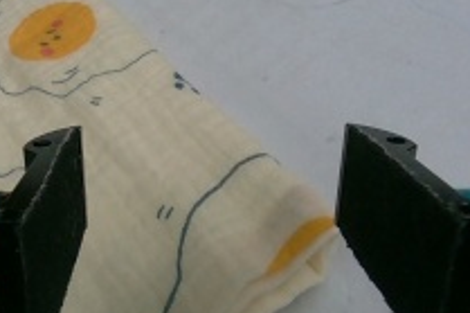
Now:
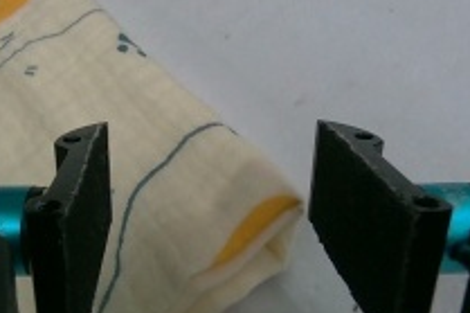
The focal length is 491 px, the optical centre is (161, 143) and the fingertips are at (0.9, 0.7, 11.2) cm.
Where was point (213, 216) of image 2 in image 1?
[263, 232]
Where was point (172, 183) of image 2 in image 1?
[225, 204]
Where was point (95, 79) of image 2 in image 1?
[154, 112]
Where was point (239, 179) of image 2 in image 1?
[285, 202]
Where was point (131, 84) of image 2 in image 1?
[187, 117]
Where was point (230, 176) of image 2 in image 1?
[277, 199]
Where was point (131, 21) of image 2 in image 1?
[180, 61]
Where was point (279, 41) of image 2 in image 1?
[312, 85]
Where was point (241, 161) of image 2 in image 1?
[286, 186]
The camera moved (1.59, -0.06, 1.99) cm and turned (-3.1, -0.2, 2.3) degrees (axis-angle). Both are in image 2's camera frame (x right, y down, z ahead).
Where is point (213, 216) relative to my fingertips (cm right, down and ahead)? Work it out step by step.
Same point in image 1: (263, 232)
Lens distortion: small
With the camera's turn undone = (263, 232) rotated by (3.1, 0.2, -2.3) degrees = (267, 201)
Shift in x = 267 - 213 = 54 px
Pixels from centre = 267 - 161 = 106 px
Depth = (focal length · move right - pixels from centre · move ahead) / shift = (491 · 1.59 - 106 · 1.99) / 54 = (780.69 - 210.94) / 54 = 569.75 / 54 = 10.6 cm
Right of the camera = (x - centre x) · depth / focal length = (213 - 161) · 10.6 / 491 = 1.1 cm
Down from the camera = (y - centre y) · depth / focal length = (216 - 143) · 10.6 / 491 = 1.6 cm
Offset = (right, down, depth) - fingertips = (1.1, 1.6, 10.6) - (0.9, 0.7, 11.2) = (0.2, 0.9, -0.6) cm
Would the fingertips close on that exact spot? yes
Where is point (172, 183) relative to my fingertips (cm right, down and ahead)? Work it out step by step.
Same point in image 1: (225, 204)
Lens distortion: small
With the camera's turn undone = (225, 204) rotated by (3.1, 0.2, -2.3) degrees = (228, 175)
Shift in x = 228 - 172 = 56 px
Pixels from centre = 228 - 161 = 67 px
Depth = (focal length · move right - pixels from centre · move ahead) / shift = (491 · 1.59 - 67 · 1.99) / 56 = (780.69 - 133.33) / 56 = 647.36 / 56 = 11.6 cm
Right of the camera = (x - centre x) · depth / focal length = (172 - 161) · 11.6 / 491 = 0.3 cm
Down from the camera = (y - centre y) · depth / focal length = (183 - 143) · 11.6 / 491 = 0.9 cm
Offset = (right, down, depth) - fingertips = (0.3, 0.9, 11.6) - (0.9, 0.7, 11.2) = (-0.6, 0.2, 0.4) cm
Would the fingertips close on that exact spot? yes
